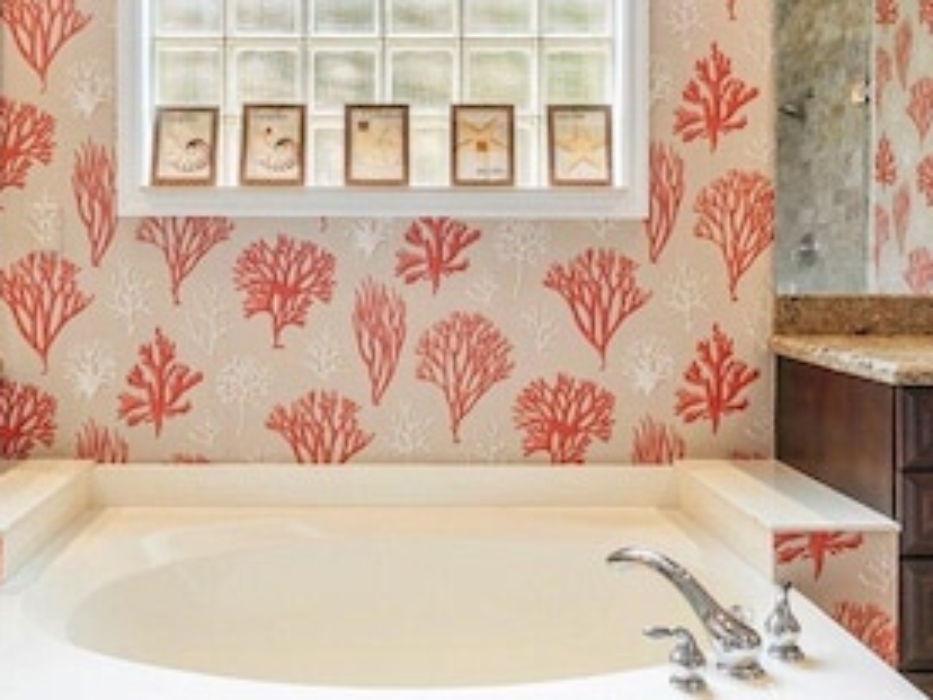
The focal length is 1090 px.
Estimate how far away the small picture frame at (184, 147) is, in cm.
251.2
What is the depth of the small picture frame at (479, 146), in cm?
252.0
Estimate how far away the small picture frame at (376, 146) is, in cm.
252.3
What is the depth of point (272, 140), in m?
2.523
